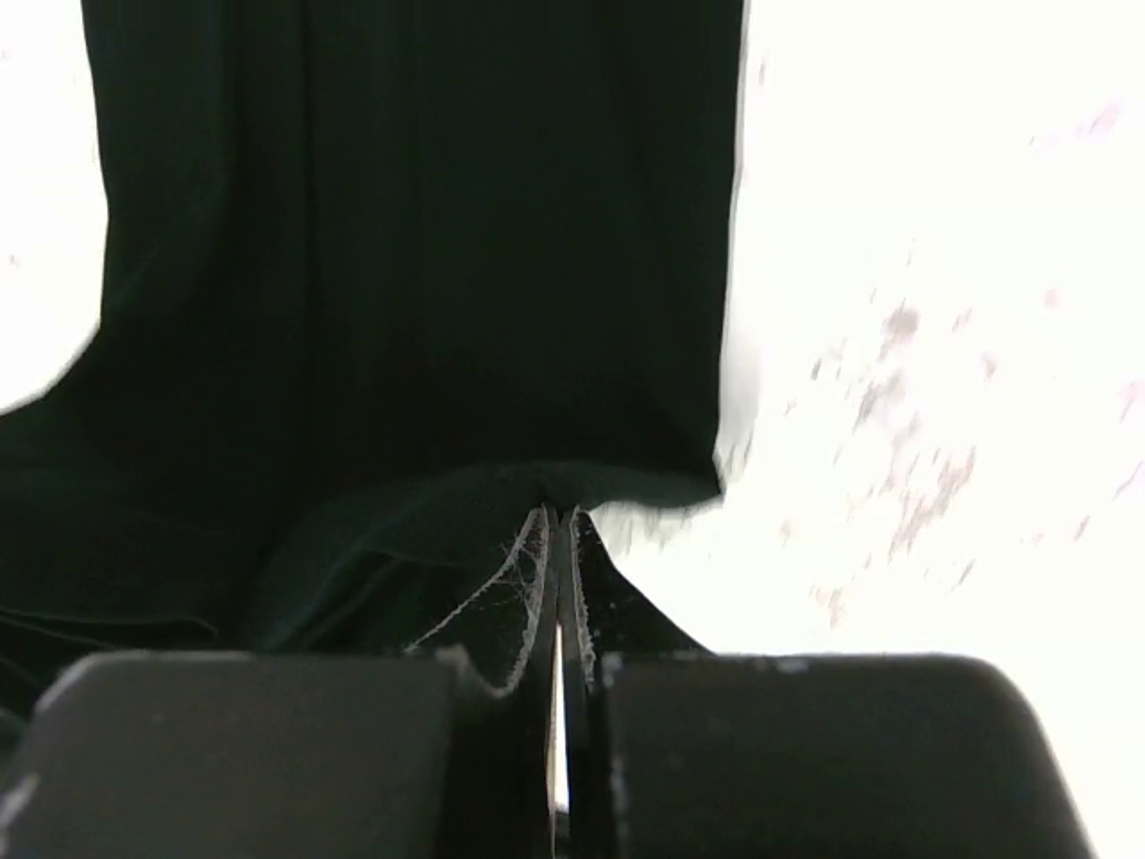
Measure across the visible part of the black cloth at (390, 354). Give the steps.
True size ≈ 27.5 cm
Opposite edges: (83, 354), (720, 354)
Size in pixels = 720 − 83 = 637 px
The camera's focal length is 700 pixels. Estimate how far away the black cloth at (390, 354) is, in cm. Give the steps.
Depth = focal length × true size / size in pixels = 700 × 27.5 / 637 = 30.2 cm
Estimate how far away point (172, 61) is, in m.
0.29
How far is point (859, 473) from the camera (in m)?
0.27
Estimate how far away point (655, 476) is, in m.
0.28
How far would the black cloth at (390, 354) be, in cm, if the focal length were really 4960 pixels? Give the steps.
Depth = focal length × true size / size in pixels = 4960 × 27.5 / 637 = 214.1 cm
